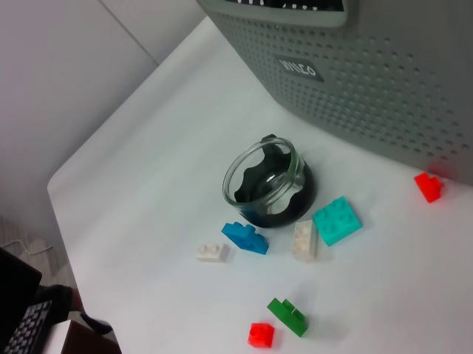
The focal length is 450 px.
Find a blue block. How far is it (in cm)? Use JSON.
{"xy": [244, 236], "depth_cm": 38.4}
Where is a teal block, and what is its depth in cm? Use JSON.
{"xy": [335, 220], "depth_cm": 35.9}
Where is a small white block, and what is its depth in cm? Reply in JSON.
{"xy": [209, 252], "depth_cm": 43.4}
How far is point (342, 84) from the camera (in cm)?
30.8
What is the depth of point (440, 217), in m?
0.319
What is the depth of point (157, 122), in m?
0.680
